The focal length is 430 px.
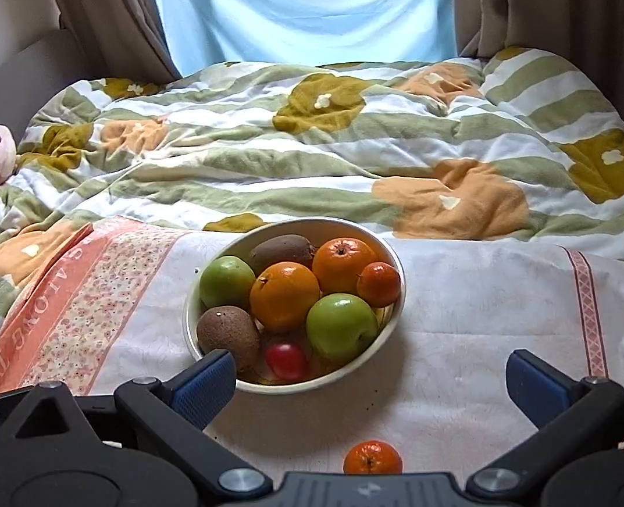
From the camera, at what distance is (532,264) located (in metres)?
0.38

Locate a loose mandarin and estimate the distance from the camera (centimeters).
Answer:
(373, 459), 25.3 centimeters

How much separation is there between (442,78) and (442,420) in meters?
1.01

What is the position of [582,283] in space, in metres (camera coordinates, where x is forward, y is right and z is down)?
(0.338, 0.243, 0.028)

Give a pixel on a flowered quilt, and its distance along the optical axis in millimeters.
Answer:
(332, 150), 929 millimeters

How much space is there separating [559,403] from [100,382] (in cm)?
40.4

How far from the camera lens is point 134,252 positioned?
514 millimetres

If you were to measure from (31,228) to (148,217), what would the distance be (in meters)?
0.36

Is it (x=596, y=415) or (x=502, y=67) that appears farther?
(x=502, y=67)

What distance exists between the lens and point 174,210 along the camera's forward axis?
2.982ft

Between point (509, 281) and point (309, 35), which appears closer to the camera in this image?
point (509, 281)

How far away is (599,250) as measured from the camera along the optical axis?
55.1 centimetres

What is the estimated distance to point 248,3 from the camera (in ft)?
4.68

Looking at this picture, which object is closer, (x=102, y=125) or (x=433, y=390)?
(x=433, y=390)

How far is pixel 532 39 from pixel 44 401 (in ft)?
4.23

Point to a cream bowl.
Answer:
(363,361)

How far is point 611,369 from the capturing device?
27.8 cm

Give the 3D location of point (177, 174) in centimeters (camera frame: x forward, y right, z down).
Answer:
(98.3, -32.2, -18.4)

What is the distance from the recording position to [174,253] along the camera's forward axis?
0.50 meters

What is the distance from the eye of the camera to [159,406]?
0.08 metres
